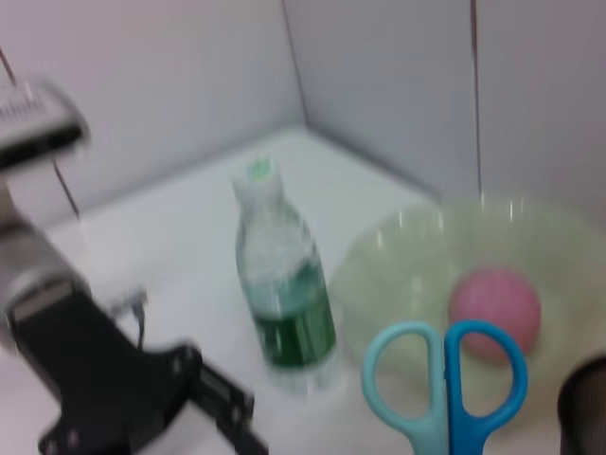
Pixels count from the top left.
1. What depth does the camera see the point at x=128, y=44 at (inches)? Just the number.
31.2
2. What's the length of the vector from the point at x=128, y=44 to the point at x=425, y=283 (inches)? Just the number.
20.5
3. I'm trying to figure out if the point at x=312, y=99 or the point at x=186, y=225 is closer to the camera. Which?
point at x=186, y=225
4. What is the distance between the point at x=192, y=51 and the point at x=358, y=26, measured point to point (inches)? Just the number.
10.4
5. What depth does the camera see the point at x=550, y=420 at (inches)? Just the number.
17.2
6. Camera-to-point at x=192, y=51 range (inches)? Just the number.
33.3
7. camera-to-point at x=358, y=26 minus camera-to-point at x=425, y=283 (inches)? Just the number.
5.3
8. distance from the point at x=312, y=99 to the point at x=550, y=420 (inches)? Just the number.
25.0
